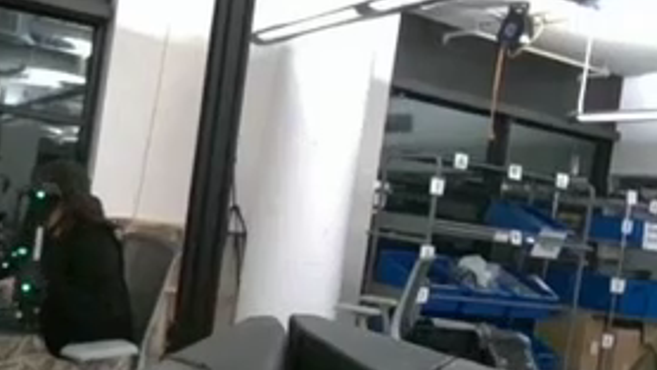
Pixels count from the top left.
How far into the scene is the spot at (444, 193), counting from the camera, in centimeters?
It's roughly 522.0 cm from the lens.
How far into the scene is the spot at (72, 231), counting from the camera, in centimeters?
It's roughly 230.6 cm from the lens.
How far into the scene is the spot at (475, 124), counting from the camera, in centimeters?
It's roughly 539.5 cm from the lens.
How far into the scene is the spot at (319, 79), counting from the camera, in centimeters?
It's roughly 474.1 cm from the lens.
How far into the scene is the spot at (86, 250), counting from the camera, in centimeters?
It's roughly 231.4 cm from the lens.
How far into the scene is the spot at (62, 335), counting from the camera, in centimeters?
It's roughly 219.9 cm from the lens.
